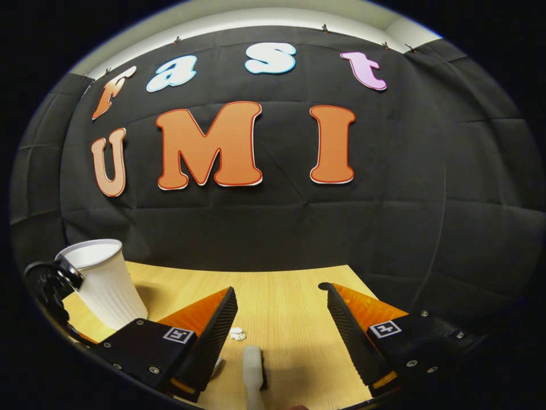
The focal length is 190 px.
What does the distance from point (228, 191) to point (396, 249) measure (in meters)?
0.661

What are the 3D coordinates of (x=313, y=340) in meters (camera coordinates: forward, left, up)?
(0.293, -0.090, -0.344)

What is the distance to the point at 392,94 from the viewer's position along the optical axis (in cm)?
49.8

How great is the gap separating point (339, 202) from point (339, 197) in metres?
0.017

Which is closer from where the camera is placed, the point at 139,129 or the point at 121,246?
the point at 121,246

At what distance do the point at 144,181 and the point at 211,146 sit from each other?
275 mm

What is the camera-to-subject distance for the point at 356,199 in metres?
0.580

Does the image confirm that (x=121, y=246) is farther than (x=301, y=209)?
No

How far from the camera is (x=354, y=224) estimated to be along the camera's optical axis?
0.602 m

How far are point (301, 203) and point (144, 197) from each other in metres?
0.535

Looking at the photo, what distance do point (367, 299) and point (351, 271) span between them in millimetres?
577

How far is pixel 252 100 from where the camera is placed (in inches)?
18.91

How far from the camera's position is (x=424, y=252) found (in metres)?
0.500

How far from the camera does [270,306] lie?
0.436 metres

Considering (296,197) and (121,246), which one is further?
(296,197)

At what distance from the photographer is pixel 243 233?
22.78 inches

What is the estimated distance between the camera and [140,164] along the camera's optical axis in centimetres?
47.7

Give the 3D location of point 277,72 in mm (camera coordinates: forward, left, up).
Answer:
(461, -15, 516)

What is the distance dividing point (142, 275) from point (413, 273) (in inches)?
42.33

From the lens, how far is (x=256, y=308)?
426mm

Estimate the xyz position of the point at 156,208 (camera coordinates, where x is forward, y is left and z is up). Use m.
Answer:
(0.528, 0.396, -0.009)
